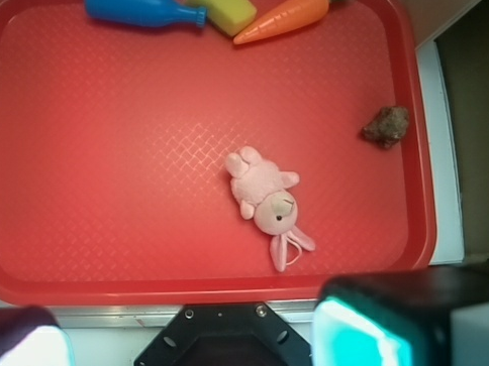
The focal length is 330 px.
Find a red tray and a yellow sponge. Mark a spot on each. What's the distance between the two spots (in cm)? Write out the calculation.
Red tray: at (91, 163), depth ≈ 30.8 cm
Yellow sponge: at (219, 0), depth ≈ 29.7 cm
Gap across the image ≈ 19.1 cm
Depth gap = 30.8 − 29.7 = 1.1 cm
Total distance = √(gap across the image² + depth gap²) = √(19.1² + 1.1²) = 19.1 cm
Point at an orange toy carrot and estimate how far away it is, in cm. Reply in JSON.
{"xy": [288, 14], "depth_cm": 30.2}
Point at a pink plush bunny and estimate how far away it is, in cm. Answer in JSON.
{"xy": [268, 203], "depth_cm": 28.6}
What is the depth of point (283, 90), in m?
0.318
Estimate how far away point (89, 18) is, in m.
0.320
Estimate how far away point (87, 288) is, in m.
0.290
